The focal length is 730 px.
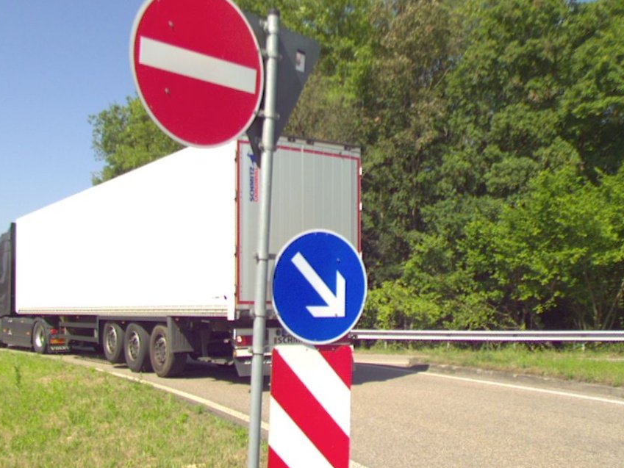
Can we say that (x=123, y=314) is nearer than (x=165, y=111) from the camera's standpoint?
No

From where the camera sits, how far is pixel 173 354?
13.1 m

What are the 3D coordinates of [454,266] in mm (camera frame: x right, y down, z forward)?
(6722, 1513, 35335)

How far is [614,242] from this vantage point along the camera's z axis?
2854cm

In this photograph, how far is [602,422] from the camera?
8.71 meters

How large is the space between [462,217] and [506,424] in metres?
24.4

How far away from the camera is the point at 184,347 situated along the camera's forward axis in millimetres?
12670

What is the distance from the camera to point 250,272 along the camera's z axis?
10750 mm

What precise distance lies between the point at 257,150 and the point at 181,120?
7.16 m

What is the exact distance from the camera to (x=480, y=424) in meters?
8.54

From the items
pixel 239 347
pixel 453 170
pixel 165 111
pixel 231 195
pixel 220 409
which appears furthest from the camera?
pixel 453 170

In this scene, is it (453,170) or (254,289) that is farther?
(453,170)

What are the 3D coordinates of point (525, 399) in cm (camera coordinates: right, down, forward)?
(317, 241, 1099)

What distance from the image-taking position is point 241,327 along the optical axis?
11522mm

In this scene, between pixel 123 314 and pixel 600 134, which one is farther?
pixel 600 134

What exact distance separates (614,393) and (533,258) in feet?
53.9

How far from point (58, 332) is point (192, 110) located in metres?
17.2

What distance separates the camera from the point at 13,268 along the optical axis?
72.4ft

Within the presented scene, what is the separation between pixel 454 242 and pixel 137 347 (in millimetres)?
21383

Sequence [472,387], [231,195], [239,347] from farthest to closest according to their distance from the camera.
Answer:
1. [239,347]
2. [472,387]
3. [231,195]

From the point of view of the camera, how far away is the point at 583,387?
12.0 m

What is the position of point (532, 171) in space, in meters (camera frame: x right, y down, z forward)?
(9.71, -2.62, 33.51)

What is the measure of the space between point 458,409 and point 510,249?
20563mm
